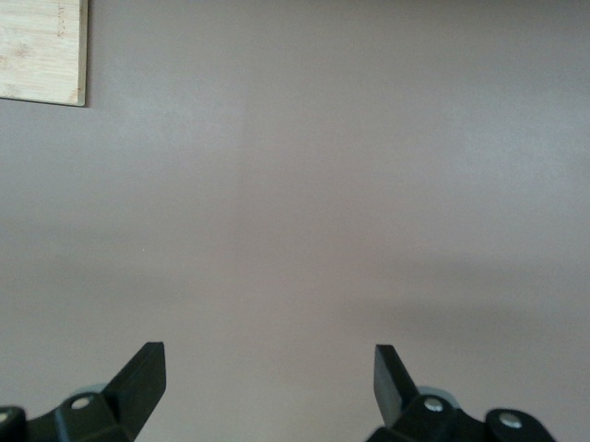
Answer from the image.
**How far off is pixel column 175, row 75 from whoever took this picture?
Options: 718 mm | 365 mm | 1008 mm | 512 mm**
512 mm

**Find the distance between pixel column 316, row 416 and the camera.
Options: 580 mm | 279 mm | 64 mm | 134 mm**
580 mm

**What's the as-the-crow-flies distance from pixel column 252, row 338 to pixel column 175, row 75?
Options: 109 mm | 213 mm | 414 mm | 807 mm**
414 mm

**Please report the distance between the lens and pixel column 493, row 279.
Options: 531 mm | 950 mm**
531 mm

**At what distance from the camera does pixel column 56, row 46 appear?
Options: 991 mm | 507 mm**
507 mm

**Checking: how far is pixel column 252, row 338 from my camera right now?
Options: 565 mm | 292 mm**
565 mm

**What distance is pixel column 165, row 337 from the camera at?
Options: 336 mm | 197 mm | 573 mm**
573 mm

